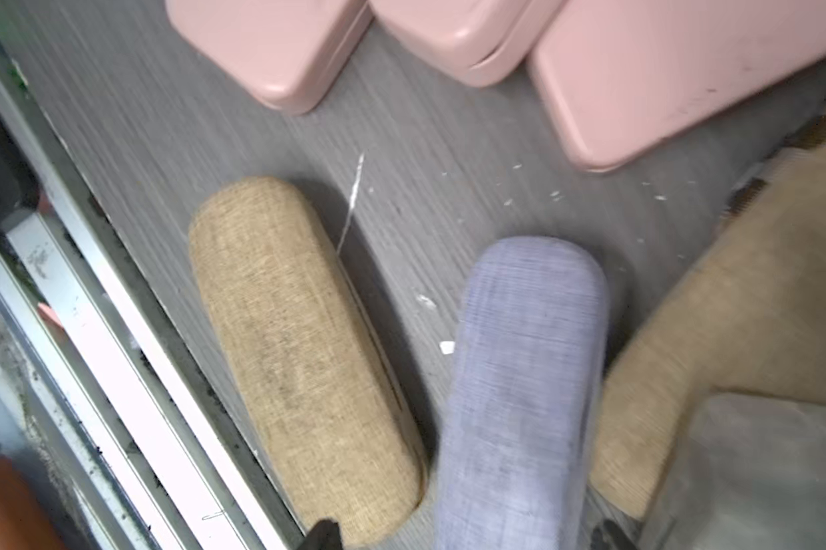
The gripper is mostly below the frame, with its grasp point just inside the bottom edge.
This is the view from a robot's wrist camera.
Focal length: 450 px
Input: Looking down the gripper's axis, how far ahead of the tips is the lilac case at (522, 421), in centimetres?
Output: About 7.3 cm
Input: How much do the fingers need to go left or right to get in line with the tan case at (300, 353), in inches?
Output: 3.0 in to the left
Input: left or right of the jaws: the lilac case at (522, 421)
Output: Right
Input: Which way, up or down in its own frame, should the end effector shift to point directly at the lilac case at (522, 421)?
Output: Down
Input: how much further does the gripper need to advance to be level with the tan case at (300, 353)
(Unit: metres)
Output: About 0.093 m
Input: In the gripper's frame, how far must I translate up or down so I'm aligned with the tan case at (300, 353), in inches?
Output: 0.8 in down
